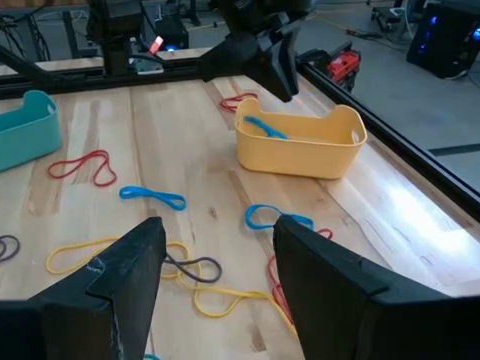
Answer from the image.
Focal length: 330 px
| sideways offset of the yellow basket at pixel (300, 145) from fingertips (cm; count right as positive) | +11.1 |
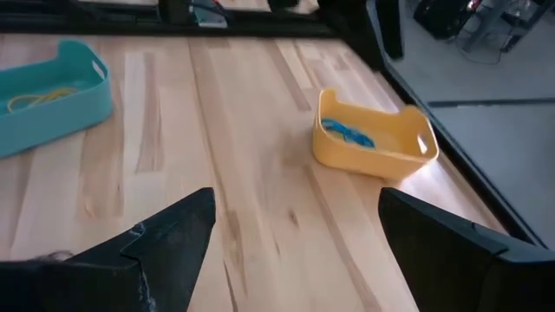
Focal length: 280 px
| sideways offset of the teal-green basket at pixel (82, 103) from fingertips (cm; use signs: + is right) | -22.1 |
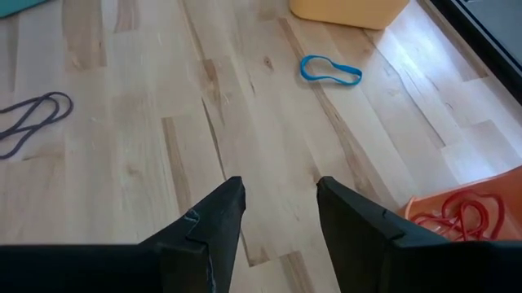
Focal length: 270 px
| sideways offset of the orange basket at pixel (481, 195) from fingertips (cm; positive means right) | +18.2 |
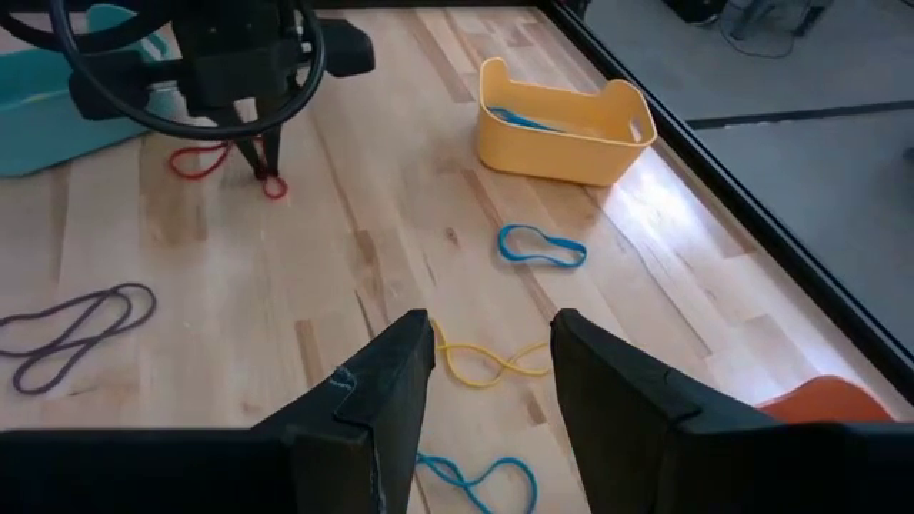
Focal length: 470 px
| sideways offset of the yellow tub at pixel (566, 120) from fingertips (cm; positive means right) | +10.1 |
